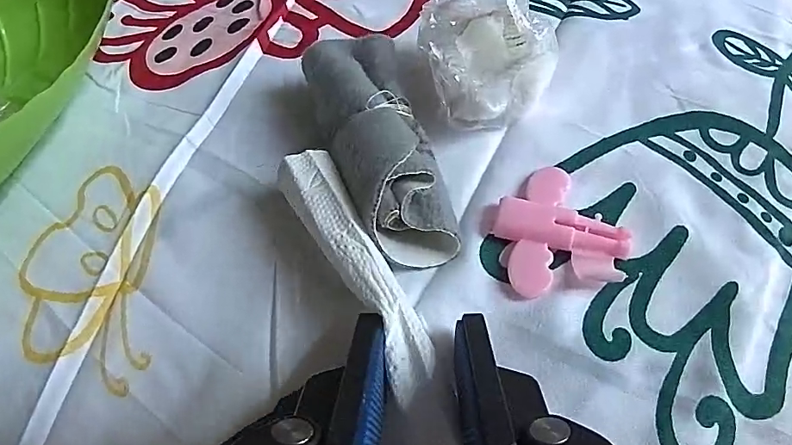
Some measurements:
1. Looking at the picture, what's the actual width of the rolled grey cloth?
Roughly 26mm.
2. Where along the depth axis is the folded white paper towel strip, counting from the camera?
Around 138mm.
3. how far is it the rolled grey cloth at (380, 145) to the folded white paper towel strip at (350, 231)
Around 25mm.
